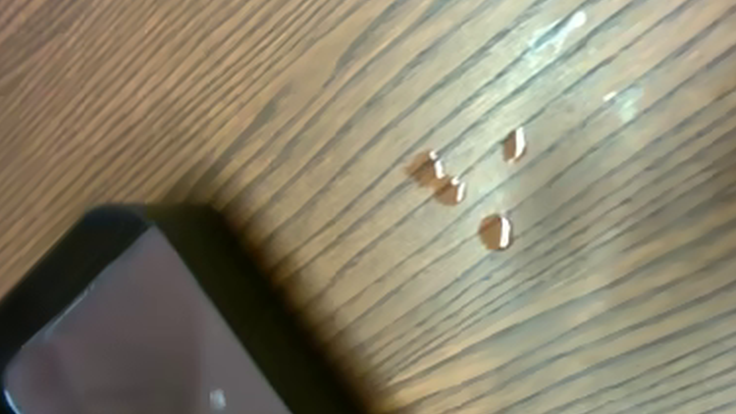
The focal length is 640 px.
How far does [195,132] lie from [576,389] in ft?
0.587

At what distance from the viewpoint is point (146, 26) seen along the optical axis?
268mm

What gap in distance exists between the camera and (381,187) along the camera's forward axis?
23.9 centimetres

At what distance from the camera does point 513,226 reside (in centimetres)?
22.1

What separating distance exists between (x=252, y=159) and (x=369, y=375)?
0.320 ft

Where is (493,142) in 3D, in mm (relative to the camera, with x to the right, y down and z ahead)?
(44, -22, 219)

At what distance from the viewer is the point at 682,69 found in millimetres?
190

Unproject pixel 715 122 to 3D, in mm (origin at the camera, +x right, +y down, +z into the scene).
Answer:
(109, -27, 189)

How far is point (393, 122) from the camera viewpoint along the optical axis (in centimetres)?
23.3

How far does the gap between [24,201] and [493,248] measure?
0.218 metres

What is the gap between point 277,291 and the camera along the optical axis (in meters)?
0.266

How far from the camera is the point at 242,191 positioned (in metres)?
0.264

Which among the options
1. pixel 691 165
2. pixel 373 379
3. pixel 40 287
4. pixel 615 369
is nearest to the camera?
pixel 691 165

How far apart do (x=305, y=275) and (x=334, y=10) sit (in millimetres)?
101

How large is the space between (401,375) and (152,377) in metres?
0.120

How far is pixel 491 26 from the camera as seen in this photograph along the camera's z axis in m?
0.213

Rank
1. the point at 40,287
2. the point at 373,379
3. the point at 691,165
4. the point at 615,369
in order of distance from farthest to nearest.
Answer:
1. the point at 40,287
2. the point at 373,379
3. the point at 615,369
4. the point at 691,165

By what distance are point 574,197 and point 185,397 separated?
0.632ft

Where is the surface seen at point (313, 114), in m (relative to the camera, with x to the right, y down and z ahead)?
(-0.019, -0.034, 0.245)

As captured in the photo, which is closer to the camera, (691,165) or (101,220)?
(691,165)

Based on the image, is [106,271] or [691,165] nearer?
[691,165]

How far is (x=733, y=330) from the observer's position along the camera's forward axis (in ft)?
0.641
